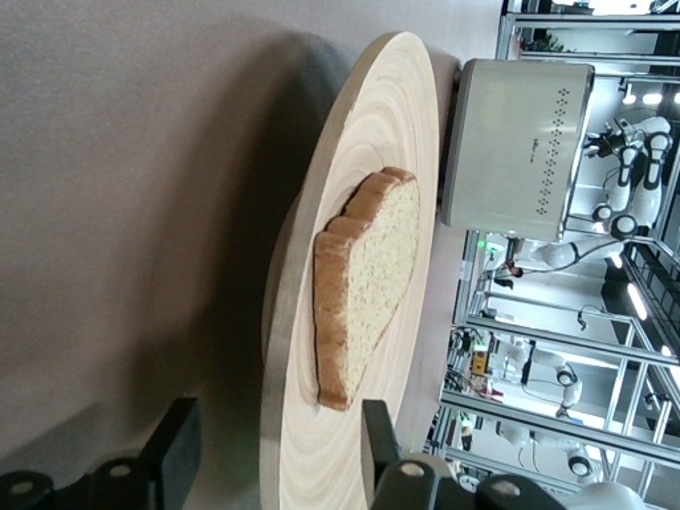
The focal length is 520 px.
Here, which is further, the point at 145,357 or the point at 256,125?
the point at 256,125

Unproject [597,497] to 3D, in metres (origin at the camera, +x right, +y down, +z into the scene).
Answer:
(0.409, 0.387, 0.839)

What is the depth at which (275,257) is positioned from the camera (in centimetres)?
20.3

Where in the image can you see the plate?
[321,485]

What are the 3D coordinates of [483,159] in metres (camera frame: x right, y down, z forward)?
(0.201, -0.134, 0.734)

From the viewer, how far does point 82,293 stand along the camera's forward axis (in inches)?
5.37

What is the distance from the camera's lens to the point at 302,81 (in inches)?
9.88

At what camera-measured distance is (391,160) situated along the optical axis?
348 millimetres

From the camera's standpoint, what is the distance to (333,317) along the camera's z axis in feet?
0.886

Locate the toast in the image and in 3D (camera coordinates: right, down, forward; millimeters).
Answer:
[367,282], at (16, 16, 301)

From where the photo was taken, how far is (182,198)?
6.78 inches

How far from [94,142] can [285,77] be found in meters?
0.120

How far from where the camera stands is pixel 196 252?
0.187 meters

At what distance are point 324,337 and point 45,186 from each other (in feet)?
0.590

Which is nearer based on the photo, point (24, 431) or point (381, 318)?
point (24, 431)

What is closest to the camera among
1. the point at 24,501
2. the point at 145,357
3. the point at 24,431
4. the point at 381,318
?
the point at 24,501

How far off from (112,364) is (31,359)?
31 millimetres

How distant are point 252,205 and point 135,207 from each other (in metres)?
0.075

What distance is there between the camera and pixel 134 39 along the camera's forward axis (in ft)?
0.456
